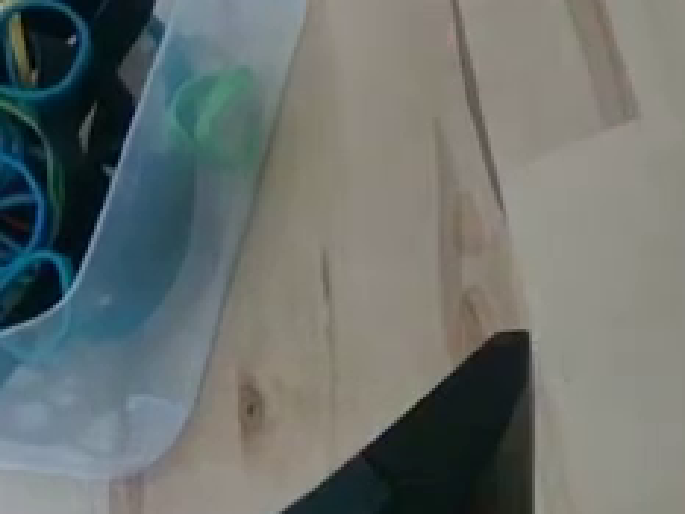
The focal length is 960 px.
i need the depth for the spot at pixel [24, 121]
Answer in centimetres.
30.2 centimetres.

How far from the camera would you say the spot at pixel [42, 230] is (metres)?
0.290 metres.

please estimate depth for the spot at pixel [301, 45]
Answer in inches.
12.7 inches.

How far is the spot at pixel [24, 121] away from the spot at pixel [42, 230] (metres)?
0.036 metres.

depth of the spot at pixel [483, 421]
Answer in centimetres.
8.1 centimetres.

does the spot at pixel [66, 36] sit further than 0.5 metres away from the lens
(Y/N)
N.

